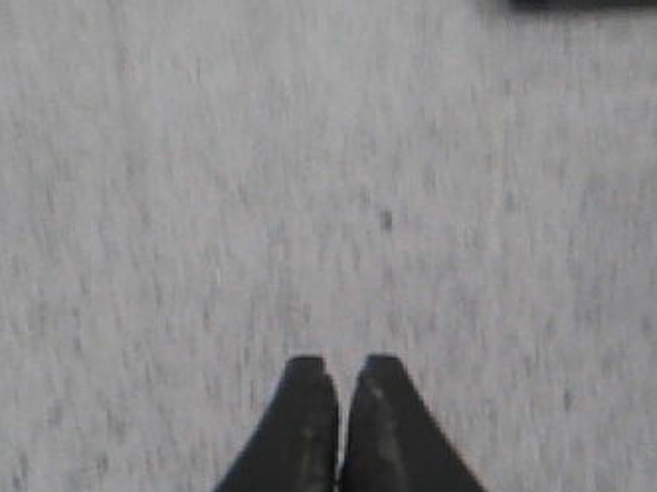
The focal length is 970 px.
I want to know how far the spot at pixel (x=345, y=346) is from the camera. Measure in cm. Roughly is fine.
23 cm
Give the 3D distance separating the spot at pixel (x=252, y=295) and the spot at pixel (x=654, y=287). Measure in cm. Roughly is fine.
10 cm
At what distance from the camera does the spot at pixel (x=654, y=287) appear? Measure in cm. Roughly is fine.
24 cm
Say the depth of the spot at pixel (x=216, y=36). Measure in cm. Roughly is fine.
40 cm
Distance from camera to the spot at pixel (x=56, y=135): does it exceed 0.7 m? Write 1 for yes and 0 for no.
0
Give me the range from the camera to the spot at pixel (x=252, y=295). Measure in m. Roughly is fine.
0.25 m
